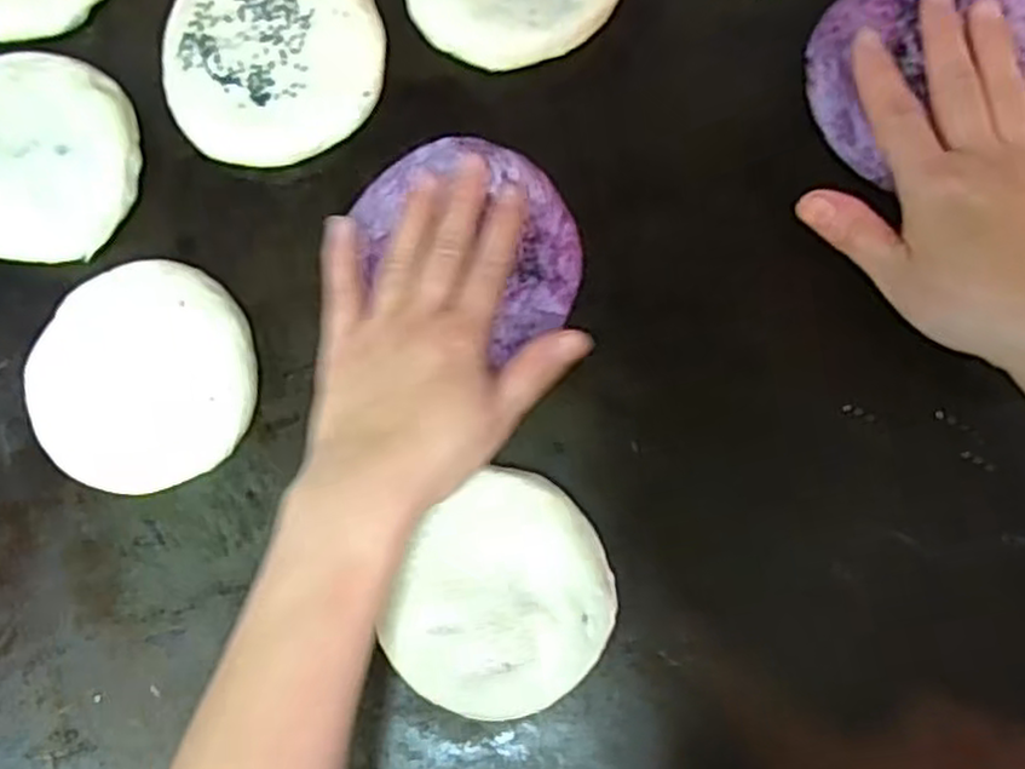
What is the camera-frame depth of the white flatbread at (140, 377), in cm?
43.2
